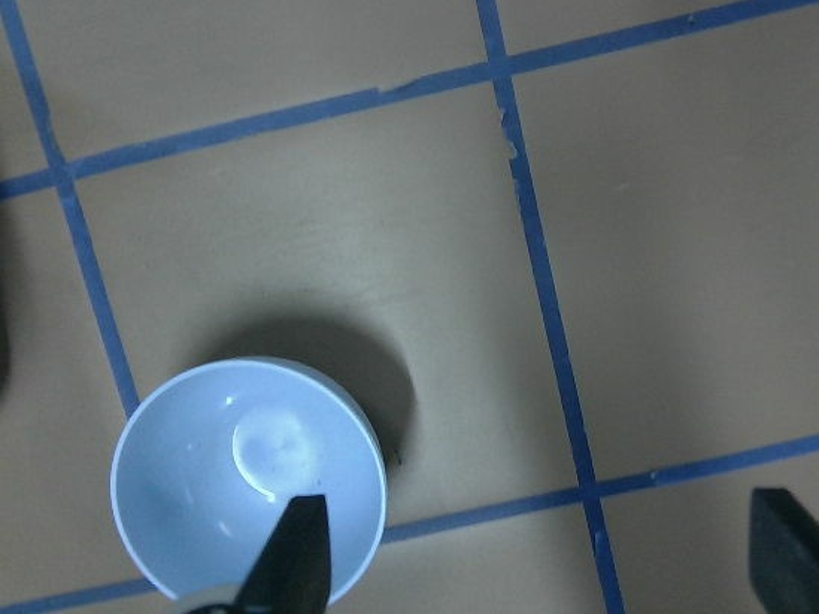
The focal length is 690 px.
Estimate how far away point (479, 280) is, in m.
0.373
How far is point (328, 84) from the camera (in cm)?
35.8
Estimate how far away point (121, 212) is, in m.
0.369
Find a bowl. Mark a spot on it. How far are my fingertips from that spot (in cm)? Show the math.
Where the fingertips would meet: at (534, 506), depth ≈ 16.0 cm
Bowl: at (240, 435), depth ≈ 38.3 cm
Forward = object depth - fingertip depth = 38.3 - 16.0 = 22.3 cm
Right of the fingertips ≈ -14.7 cm
Down from the fingertips ≈ 4.2 cm
Total distance = √(forward² + right² + down²) = √(22.3² + (-14.7)² + 4.2²) = 27.0 cm
